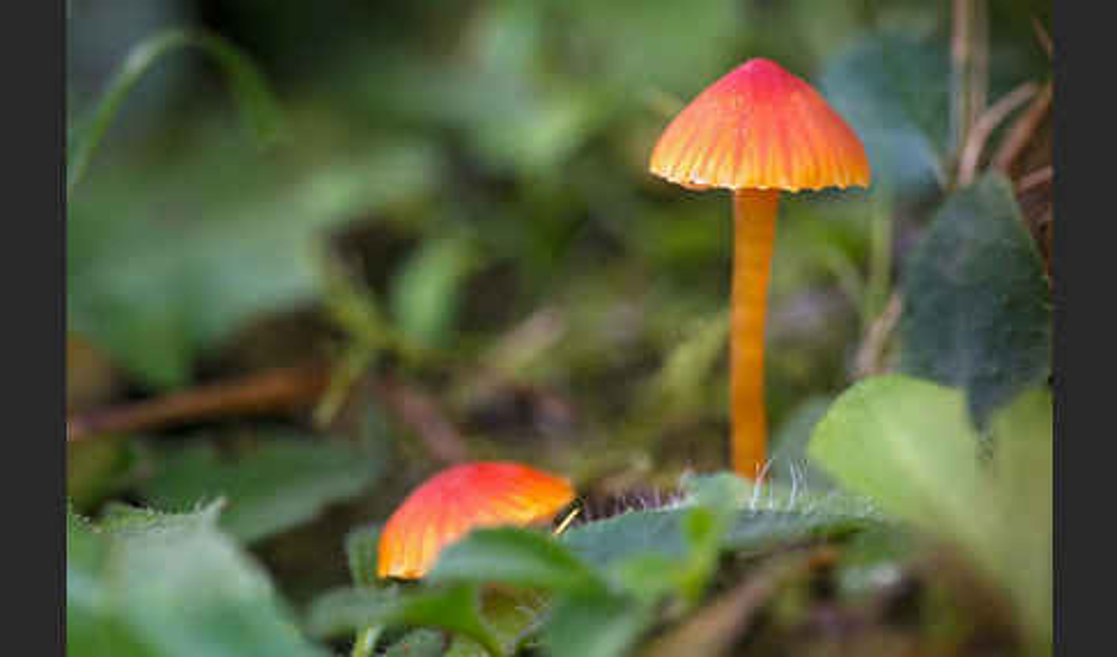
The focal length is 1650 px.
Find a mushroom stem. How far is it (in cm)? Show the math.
Location: (750, 325)
Edges: (745, 476), (755, 189)
Apparent size = √((755 - 745)² + (476 - 189)²) = 287 px
Real size ≈ 3.2 cm
Distance from the camera = focal length · real size / apparent size = 1650 · 3.2 / 287 = 18.4 cm
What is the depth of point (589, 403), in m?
0.27
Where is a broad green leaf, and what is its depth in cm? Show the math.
Location: (738, 534)
Edges: (561, 540), (874, 513)
Apparent size = √((874 - 561)² + (540 - 513)²) = 314 px
Real size ≈ 2.9 cm
Distance from the camera = focal length · real size / apparent size = 1650 · 2.9 / 314 = 15.2 cm
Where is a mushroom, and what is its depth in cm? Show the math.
Location: (757, 166)
Edges: (743, 474), (761, 60)
Apparent size = √((761 - 743)² + (474 - 60)²) = 414 px
Real size ≈ 4.2 cm
Distance from the camera = focal length · real size / apparent size = 1650 · 4.2 / 414 = 16.7 cm
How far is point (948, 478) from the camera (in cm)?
14.1
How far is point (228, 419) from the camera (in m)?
0.26
